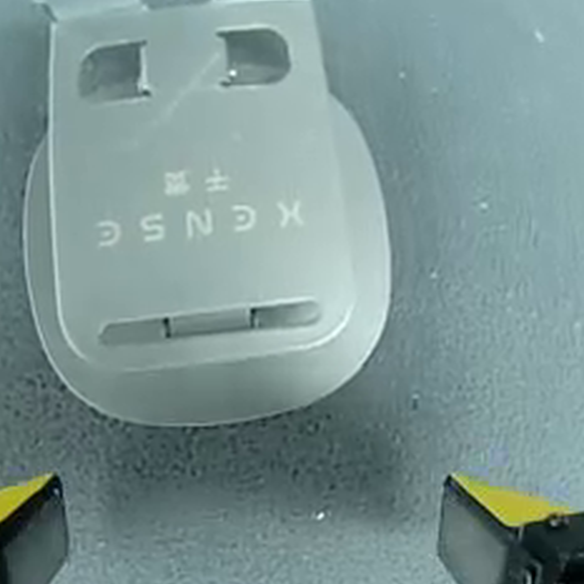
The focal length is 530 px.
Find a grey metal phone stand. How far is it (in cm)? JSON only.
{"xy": [206, 221], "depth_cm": 10.0}
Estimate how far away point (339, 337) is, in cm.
12.1
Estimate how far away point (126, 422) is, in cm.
11.9
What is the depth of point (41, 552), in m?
0.09
